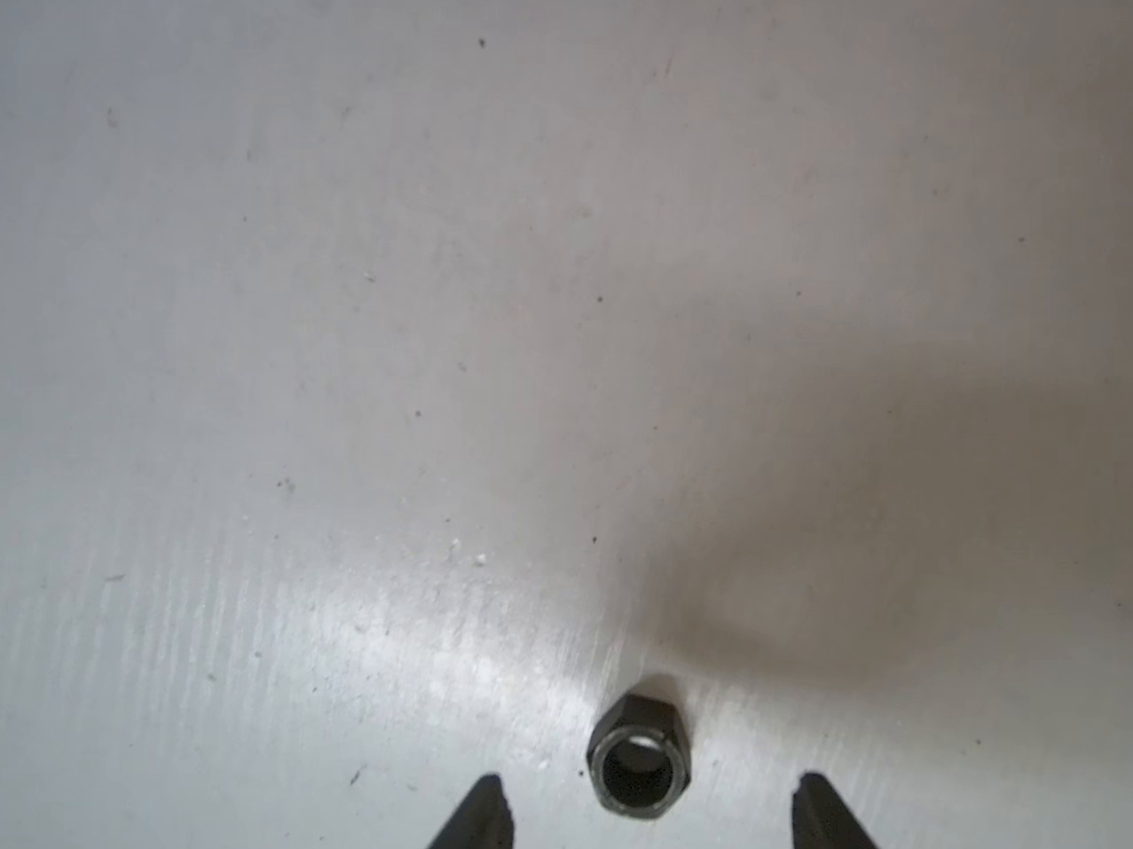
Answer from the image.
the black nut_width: 0.02 m
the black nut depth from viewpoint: 0.13 m
